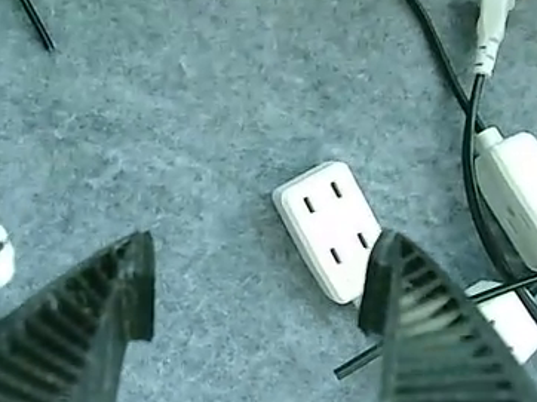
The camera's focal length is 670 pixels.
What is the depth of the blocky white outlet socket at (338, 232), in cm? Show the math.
True size ≈ 3.2 cm
Edge pixels: (300, 253), (374, 214)
Size in pixels = sqrt((374 - 300)^2 + (253 - 214)^2) = 84 px
Distance = focal length * true size / size in pixels = 670 * 3.2 / 84 = 25.5 cm
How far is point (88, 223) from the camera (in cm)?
27.4
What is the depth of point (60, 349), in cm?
9.4
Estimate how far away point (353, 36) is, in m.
0.292
